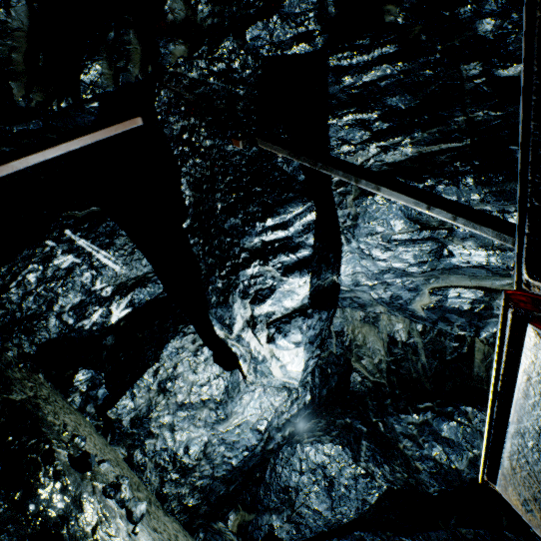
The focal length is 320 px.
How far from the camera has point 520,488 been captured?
6.22ft

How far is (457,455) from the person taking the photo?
7.37 m

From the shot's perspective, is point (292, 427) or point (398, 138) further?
point (292, 427)

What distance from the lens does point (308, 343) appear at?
585cm

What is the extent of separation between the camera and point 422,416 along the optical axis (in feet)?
26.9

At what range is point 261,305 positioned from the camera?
5.26 m

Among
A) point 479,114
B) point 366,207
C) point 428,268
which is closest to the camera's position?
point 479,114

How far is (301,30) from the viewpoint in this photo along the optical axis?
309 centimetres

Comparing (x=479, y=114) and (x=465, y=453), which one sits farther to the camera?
(x=465, y=453)

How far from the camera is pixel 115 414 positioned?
21.3 feet

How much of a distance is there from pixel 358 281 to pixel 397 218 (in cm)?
171

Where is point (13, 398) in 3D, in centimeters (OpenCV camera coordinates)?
(-334, 166, 414)

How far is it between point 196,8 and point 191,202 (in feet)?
7.39

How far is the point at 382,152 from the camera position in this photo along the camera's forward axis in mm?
4671

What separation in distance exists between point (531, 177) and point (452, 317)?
584 centimetres

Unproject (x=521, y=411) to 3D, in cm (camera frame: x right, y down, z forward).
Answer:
(121, 68, 158)

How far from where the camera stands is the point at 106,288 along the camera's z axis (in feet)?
23.6

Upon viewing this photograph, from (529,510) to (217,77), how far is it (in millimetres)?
4569

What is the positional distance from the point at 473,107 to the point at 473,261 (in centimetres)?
231

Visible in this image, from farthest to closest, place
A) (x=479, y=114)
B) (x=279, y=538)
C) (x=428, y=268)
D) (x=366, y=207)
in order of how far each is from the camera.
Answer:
(x=279, y=538) > (x=428, y=268) > (x=366, y=207) > (x=479, y=114)

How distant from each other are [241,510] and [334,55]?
9.57 m

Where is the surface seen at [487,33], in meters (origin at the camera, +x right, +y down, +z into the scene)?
(2.53, -2.77, 3.69)

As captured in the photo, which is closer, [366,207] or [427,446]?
[366,207]
